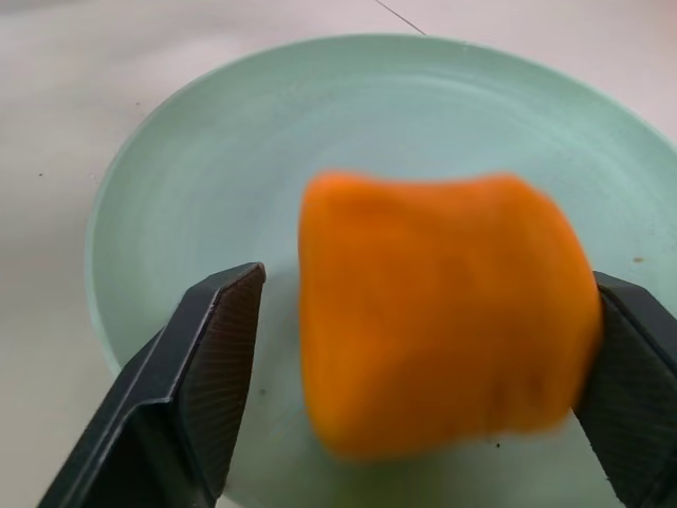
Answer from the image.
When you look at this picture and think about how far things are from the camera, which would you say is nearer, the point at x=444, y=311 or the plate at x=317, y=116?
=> the point at x=444, y=311
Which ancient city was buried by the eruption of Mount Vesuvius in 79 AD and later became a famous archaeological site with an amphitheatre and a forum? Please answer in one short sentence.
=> The city was Pompeii.
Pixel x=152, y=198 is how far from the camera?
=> 5.3 in
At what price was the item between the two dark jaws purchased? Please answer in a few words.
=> Cannot be determined from the photo.
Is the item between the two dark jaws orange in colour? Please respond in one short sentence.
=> Yes, the item between the two dark jaws is orange.
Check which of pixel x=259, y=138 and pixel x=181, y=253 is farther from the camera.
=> pixel x=259, y=138
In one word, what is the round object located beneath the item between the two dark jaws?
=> Plate
